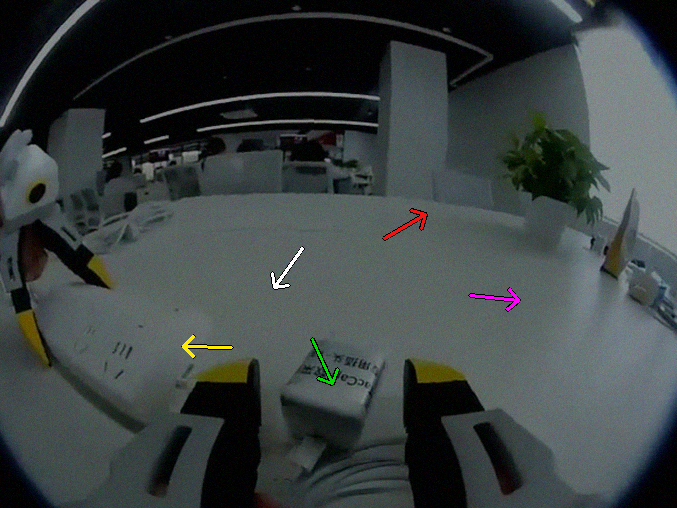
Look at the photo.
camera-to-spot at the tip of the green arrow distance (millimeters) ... 85
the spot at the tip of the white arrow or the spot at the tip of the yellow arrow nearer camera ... spot at the tip of the yellow arrow
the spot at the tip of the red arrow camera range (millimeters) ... 659
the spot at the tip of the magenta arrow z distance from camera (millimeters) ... 214
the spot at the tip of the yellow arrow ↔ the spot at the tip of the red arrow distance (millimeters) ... 663
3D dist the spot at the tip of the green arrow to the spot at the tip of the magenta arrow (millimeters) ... 243
